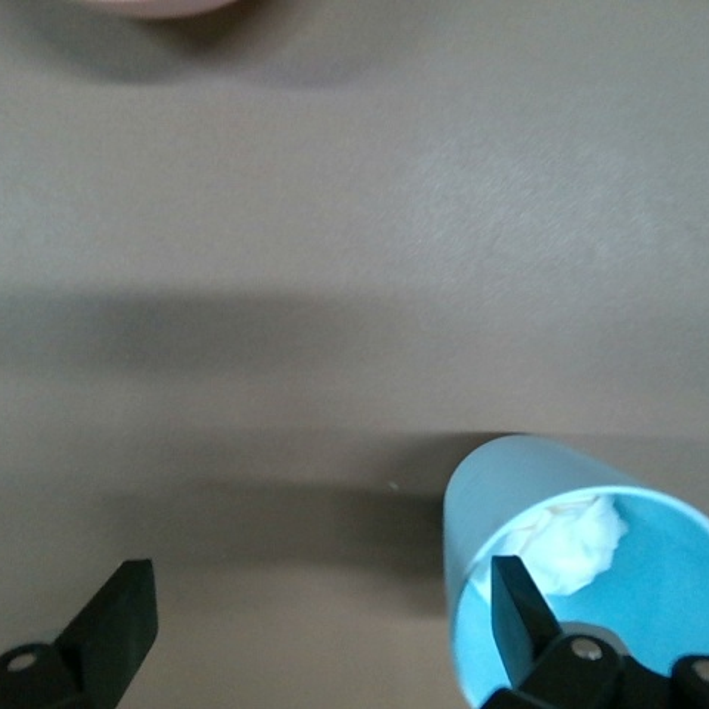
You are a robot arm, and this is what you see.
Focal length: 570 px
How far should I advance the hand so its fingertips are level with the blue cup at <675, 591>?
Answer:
9 mm.
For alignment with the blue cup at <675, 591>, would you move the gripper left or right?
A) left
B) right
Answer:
B
